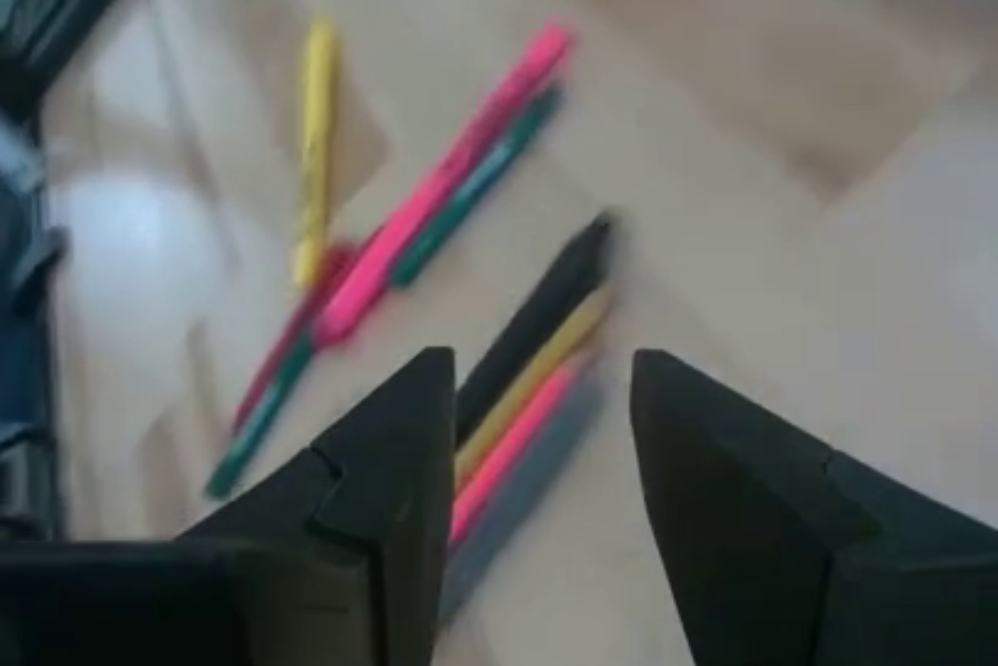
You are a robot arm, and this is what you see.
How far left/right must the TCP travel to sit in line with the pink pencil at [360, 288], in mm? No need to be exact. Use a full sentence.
The left-right offset of the pink pencil at [360, 288] with respect to the end effector is 50 mm left.
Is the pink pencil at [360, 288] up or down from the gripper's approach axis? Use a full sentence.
To aim directly at the pink pencil at [360, 288], the end effector must shift, in its own frame, down.
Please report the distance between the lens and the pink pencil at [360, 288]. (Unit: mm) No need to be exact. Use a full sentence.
The range from the camera to the pink pencil at [360, 288] is 283 mm.
